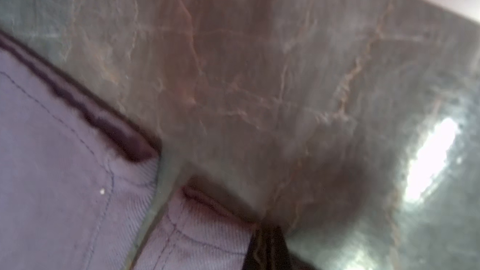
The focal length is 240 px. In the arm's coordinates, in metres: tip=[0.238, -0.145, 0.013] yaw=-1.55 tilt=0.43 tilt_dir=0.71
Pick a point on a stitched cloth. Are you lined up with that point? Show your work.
Stitched cloth: pixel (36, 195)
Spot straight below the gripper: (267, 237)
Error right in the image ≈ -0.127 m
Error up in the image ≈ 0.000 m
Image right, in the arm's axes = (cos(yaw), sin(yaw)) = (cos(-1.55), sin(-1.55)) = (0.021, -1.000)
Image up, in the arm's axes = (-sin(yaw), cos(yaw)) = (1.000, 0.021)
Move = error right * image right + error up * image up = -0.127 * (0.021, -1.000) + 0.000 * (1.000, 0.021) = (-0.003, 0.127) m
New position = tip + move = (0.238, -0.145) + (-0.003, 0.127) = (0.235, -0.018) m
Length of the move = sqrt((-0.003)^2 + 0.127^2) = 0.127 m
Lined up (within 0.02 m)? 0.127 >= 0.02, so no
